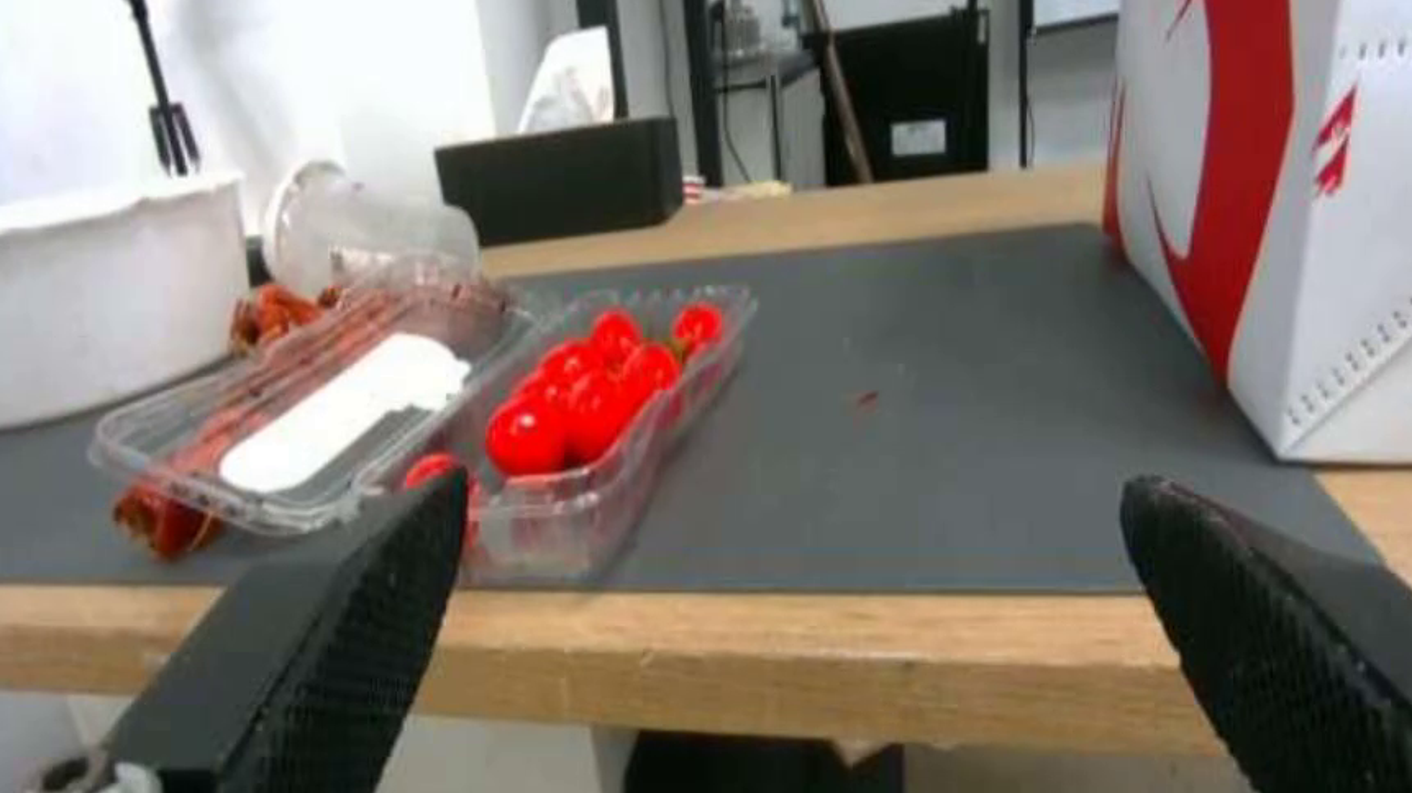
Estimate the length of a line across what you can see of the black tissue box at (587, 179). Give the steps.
Real size ~ 24.1 cm
Opposite edges: (444, 200), (680, 166)
Size in pixels = sqrt((680 - 444)**2 + (200 - 166)**2) = 238 px
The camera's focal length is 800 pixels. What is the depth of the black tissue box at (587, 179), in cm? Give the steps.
Depth = focal length * real size / size in pixels = 800 * 24.1 / 238 = 81.0 cm
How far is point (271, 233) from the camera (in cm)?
59.6
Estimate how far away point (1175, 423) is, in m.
0.29
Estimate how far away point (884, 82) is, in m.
2.63
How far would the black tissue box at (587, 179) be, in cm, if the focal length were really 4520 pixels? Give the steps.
Depth = focal length * real size / size in pixels = 4520 * 24.1 / 238 = 457.7 cm
